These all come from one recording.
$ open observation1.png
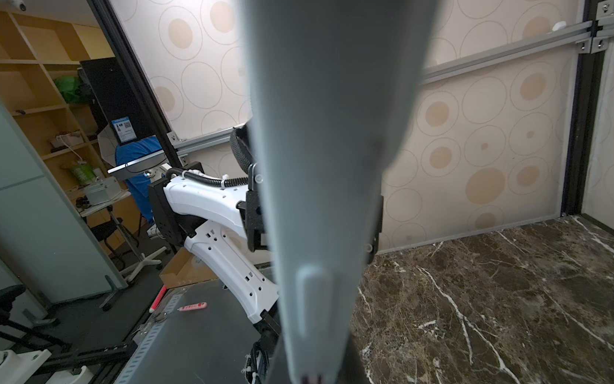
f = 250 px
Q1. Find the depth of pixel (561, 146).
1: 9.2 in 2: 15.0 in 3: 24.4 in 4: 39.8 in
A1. 3

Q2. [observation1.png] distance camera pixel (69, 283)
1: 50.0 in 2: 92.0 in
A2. 2

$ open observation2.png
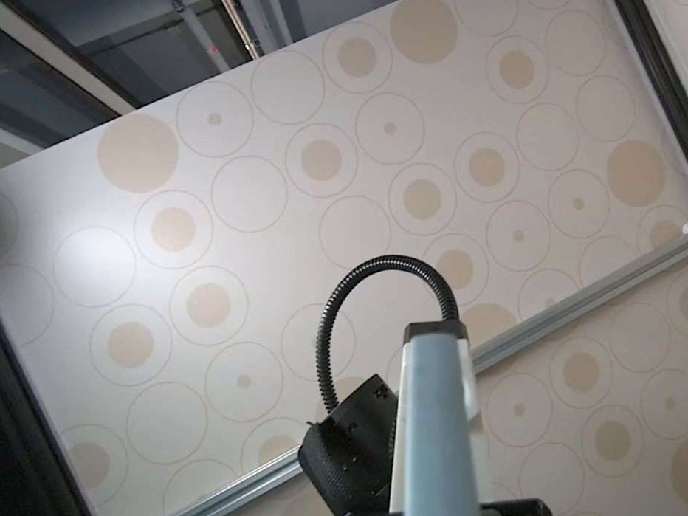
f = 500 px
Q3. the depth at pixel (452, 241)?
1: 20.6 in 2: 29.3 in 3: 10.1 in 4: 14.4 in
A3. 2

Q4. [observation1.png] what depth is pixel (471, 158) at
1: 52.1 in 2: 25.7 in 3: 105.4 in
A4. 2

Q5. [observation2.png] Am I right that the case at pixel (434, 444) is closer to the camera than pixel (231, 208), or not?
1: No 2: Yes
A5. 2

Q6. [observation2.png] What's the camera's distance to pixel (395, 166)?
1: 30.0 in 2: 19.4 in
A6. 1

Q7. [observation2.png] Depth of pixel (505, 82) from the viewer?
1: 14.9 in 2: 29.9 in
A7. 2

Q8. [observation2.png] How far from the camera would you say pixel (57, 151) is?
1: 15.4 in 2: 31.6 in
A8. 2

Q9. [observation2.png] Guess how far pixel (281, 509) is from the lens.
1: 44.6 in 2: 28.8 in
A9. 2

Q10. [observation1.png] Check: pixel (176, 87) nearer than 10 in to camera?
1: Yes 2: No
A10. 2

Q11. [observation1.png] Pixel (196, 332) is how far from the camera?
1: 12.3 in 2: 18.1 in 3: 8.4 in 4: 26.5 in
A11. 4

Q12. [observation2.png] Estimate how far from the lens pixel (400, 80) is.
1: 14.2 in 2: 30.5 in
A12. 2

